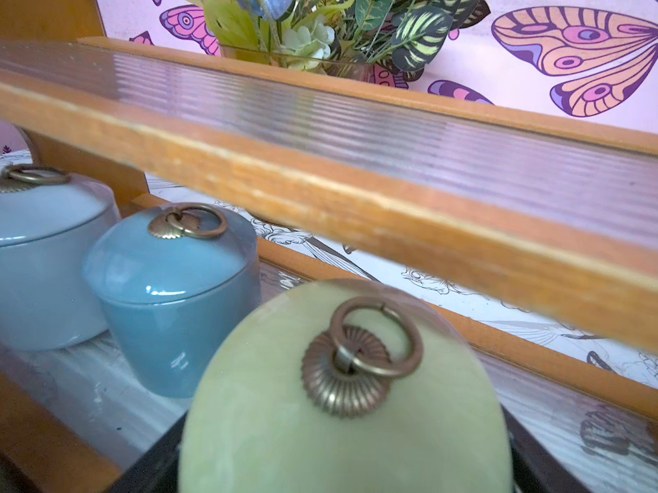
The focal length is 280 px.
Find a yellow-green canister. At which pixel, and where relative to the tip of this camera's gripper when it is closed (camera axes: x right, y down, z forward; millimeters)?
(341, 427), offset (-3, -12, -35)

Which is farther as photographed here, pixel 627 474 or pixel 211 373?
pixel 627 474

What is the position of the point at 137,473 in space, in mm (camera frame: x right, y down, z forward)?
(-42, 47, 65)

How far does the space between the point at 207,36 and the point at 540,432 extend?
0.646 meters

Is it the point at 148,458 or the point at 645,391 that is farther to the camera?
the point at 645,391

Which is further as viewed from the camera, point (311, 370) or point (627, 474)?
point (627, 474)

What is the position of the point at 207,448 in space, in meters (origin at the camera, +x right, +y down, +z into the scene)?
(-0.027, 0.042, 0.063)

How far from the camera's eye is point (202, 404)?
0.070 m

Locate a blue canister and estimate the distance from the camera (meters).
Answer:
(174, 290), 0.125 meters

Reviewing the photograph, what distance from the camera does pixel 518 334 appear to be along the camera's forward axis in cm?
23.1

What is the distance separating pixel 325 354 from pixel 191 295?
82mm

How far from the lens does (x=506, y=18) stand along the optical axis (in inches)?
13.61

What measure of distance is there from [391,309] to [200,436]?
0.056 m

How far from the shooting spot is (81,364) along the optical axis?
0.184 m

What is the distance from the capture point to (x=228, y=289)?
135 millimetres

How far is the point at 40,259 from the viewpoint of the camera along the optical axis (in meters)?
0.148

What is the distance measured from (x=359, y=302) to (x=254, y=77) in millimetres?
155

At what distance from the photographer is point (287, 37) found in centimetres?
25.7

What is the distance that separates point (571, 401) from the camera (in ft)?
0.609
